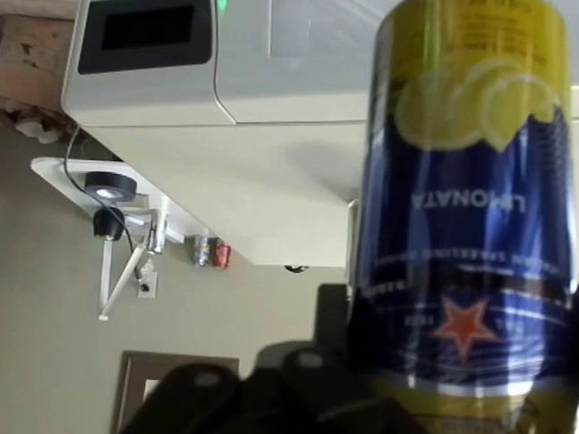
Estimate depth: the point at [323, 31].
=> 0.346 m
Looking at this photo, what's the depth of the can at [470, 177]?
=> 0.141 m
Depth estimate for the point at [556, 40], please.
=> 0.158 m
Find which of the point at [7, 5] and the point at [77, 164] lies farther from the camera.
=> the point at [7, 5]
